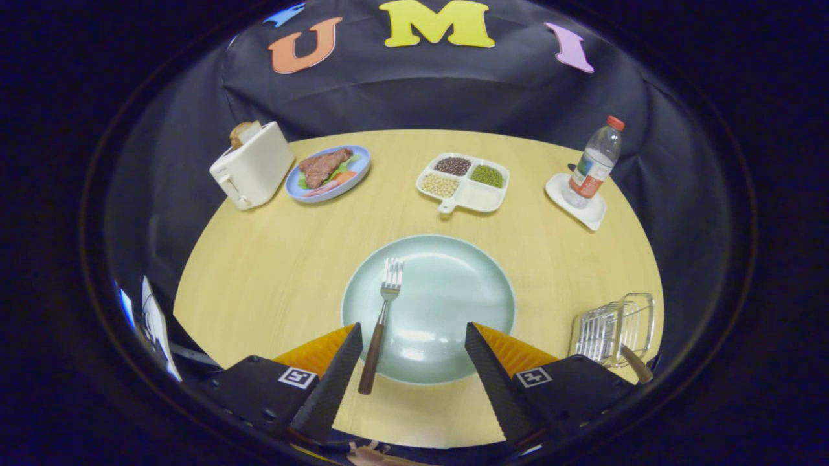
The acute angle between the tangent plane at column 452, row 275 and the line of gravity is 85 degrees.
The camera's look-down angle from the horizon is 55 degrees.
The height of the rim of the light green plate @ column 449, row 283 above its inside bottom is 2.2 cm.
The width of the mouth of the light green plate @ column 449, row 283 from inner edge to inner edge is 19.5 cm.
